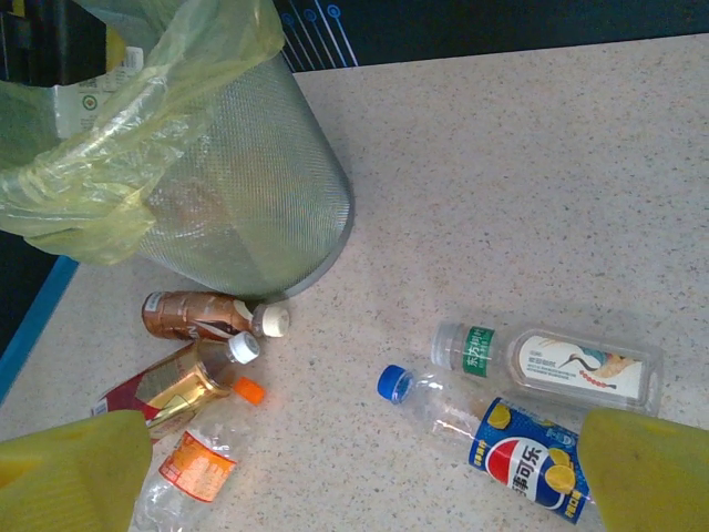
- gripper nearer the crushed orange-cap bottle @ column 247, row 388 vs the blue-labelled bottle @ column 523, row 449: the blue-labelled bottle
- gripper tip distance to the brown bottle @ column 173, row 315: 16.8 inches
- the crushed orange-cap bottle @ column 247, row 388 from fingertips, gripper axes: left 4.4 inches / down 8.8 inches / forward 10.5 inches
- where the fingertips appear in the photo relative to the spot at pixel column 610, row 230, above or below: below
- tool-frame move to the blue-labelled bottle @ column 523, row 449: right 4.4 inches / down 6.6 inches / forward 5.6 inches
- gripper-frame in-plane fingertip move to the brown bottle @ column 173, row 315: left 7.9 inches / down 7.0 inches
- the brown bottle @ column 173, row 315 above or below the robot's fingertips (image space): above
